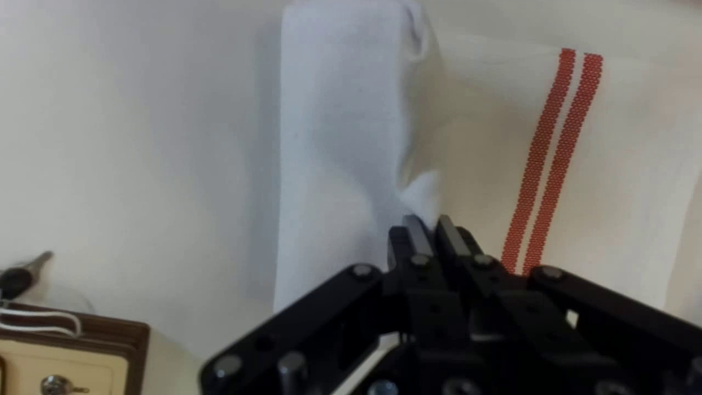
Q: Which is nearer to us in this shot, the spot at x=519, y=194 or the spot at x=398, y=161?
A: the spot at x=398, y=161
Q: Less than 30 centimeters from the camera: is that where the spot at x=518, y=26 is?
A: yes
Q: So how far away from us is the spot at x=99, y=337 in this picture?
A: approx. 21.0 centimeters
